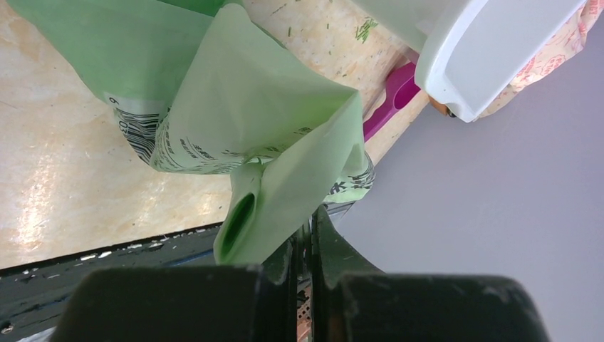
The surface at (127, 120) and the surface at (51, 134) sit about 7.2cm from each other.
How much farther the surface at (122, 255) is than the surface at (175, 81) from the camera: 17.8cm.
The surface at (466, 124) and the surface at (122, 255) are 79.2cm apart.
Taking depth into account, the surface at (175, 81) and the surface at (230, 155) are 7.2cm apart.
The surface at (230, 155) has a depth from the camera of 12.6cm.
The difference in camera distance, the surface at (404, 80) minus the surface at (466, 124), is -32.5cm.
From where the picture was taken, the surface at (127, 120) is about 17.6cm away.
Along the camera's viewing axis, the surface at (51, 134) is 20.2cm out.
